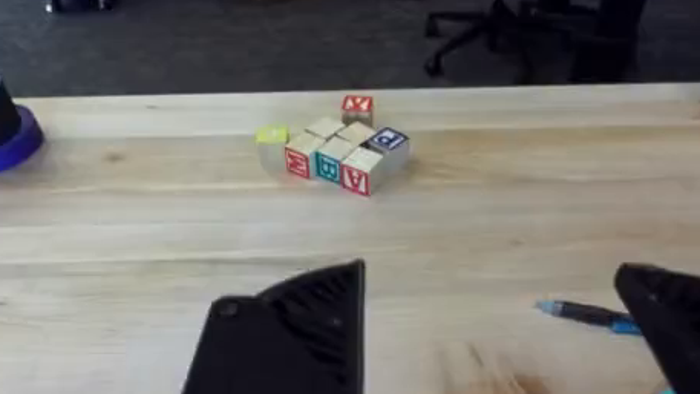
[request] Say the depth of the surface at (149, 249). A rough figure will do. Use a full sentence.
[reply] The camera depth at the surface at (149, 249) is 49 centimeters.
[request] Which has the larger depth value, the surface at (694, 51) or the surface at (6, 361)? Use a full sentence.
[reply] Out of the surface at (694, 51) and the surface at (6, 361), the one further from the camera is the surface at (694, 51).
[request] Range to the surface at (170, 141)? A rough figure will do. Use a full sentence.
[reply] From the viewpoint of this photo, the surface at (170, 141) is 61 centimeters away.
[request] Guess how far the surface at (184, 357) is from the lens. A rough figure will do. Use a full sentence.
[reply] The photo places the surface at (184, 357) at a depth of 40 centimeters.
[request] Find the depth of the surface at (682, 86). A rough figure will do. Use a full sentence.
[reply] The surface at (682, 86) is at a depth of 66 centimeters.
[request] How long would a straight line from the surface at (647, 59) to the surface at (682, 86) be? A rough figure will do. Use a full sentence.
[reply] Going straight from the surface at (647, 59) to the surface at (682, 86) covers 209 centimeters.
